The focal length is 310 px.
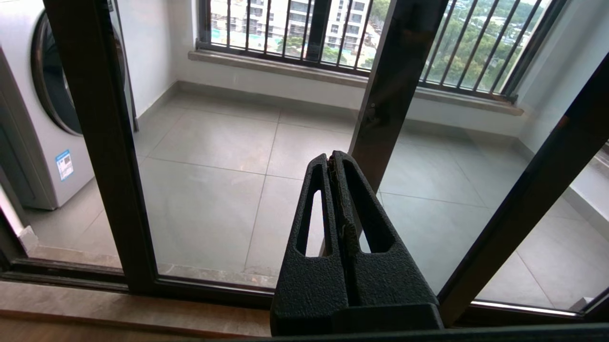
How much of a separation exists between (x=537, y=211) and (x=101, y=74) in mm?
1035

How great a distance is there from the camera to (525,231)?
82.1 centimetres

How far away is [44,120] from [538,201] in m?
1.436

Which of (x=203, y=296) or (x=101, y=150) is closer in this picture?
(x=101, y=150)

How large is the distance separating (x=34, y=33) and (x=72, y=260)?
67.8 cm

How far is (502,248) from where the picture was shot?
873 mm

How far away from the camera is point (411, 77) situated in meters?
0.544

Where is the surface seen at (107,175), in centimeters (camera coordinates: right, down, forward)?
(-43.5, 0.7, 67.1)

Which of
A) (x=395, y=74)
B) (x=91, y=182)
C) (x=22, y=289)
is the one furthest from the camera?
(x=91, y=182)

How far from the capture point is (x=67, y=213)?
1124 millimetres

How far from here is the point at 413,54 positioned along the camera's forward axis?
526 mm

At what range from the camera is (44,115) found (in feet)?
3.077

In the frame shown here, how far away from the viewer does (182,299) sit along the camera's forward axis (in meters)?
0.956

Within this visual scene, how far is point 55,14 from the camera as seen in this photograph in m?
0.476

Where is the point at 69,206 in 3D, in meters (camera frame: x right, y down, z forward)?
(-0.884, 0.126, 1.140)

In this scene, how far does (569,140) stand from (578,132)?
0.024m

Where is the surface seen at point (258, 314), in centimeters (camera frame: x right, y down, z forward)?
(-14.5, 44.6, 95.4)

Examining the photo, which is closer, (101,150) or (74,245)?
(101,150)

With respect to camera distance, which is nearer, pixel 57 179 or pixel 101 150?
pixel 101 150

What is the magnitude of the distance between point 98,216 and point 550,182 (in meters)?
1.440

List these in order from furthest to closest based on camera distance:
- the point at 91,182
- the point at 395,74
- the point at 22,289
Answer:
the point at 91,182 → the point at 22,289 → the point at 395,74

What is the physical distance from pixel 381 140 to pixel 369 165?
0.062m

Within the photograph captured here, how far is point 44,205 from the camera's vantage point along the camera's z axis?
1088 millimetres
